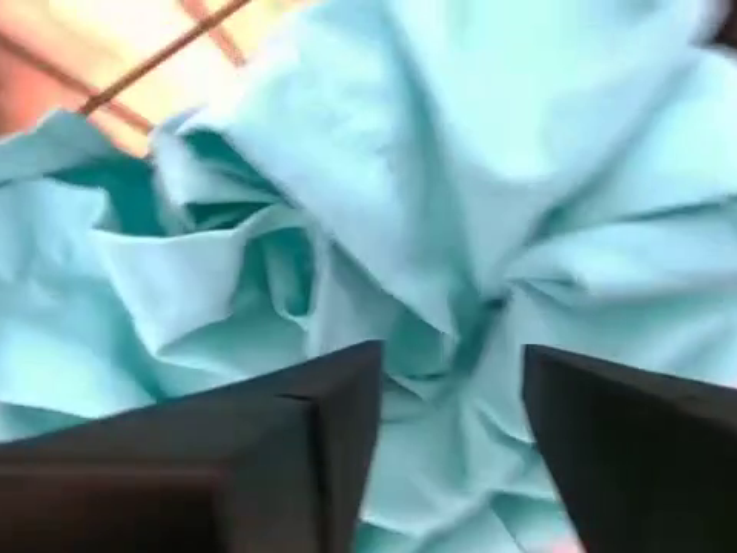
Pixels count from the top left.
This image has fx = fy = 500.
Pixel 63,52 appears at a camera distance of 0.203 m.
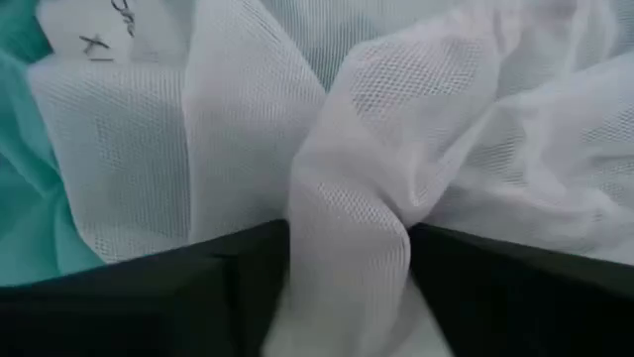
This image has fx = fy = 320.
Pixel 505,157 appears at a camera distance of 0.122 m.
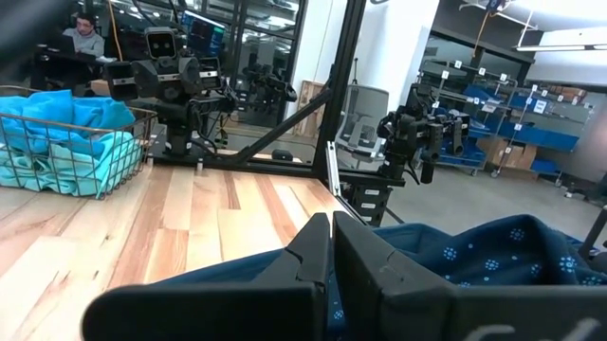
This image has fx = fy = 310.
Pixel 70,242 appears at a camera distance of 0.388 m.
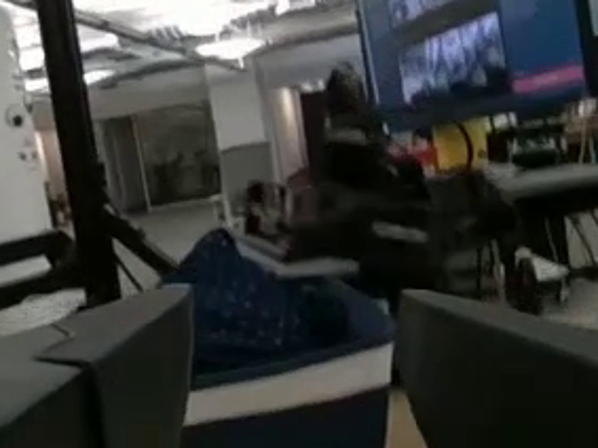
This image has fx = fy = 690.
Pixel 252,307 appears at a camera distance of 0.555 m.
